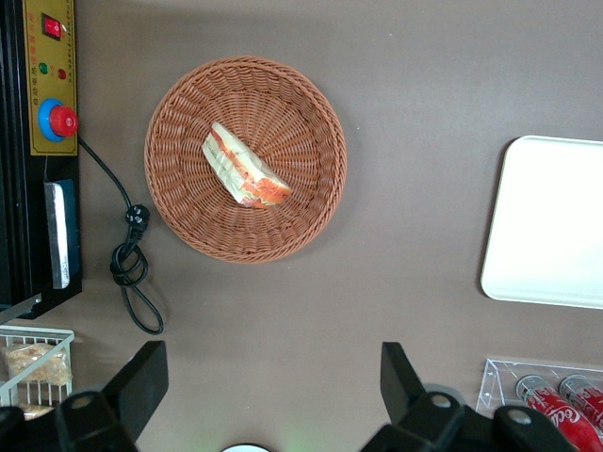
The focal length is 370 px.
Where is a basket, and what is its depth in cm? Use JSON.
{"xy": [187, 123], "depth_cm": 54.9}
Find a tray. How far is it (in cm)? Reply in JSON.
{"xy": [551, 220], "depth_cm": 57.6}
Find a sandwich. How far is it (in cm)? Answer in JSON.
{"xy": [242, 172], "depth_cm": 46.1}
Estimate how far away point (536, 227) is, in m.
0.579
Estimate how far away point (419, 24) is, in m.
0.528
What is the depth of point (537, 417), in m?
0.095
